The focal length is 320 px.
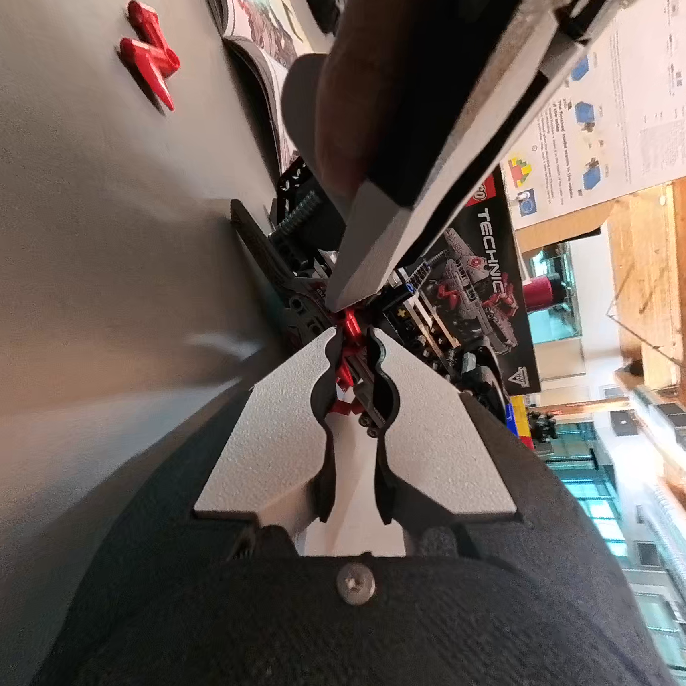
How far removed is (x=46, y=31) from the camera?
11.2 centimetres

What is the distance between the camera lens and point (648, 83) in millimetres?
431

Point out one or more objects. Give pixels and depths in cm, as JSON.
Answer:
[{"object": "model", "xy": [299, 273], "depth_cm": 16.4}]

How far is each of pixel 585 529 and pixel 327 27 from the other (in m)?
0.487

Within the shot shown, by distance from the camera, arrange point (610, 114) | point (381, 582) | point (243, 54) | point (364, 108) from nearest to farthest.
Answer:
point (381, 582) → point (364, 108) → point (243, 54) → point (610, 114)

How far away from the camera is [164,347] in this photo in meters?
0.121

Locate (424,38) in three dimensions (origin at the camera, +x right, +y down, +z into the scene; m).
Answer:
(0.015, -0.056, 0.062)

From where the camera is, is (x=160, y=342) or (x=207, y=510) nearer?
(x=207, y=510)

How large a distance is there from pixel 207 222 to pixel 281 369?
91 millimetres

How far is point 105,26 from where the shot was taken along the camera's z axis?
131 millimetres

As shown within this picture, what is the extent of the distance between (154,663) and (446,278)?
369 mm

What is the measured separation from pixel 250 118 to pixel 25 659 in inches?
9.72

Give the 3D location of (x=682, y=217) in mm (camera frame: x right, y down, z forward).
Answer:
(4391, -1609, 4089)

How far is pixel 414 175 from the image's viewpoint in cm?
7.6

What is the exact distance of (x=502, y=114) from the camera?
80 millimetres

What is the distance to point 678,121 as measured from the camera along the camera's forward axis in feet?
1.466

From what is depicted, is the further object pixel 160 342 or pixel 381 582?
pixel 160 342

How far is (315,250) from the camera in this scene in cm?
16.1
